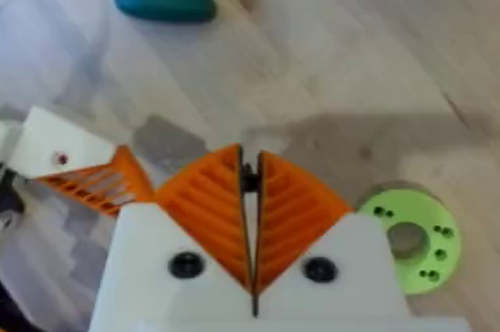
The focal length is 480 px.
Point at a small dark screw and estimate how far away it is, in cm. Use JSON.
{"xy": [186, 265], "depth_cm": 13.9}
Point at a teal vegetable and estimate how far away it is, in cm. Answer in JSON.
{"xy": [169, 3], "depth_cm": 41.0}
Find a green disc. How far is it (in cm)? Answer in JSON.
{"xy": [417, 221], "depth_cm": 40.1}
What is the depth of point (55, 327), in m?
0.47
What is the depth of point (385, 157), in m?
0.42
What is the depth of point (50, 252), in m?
0.46
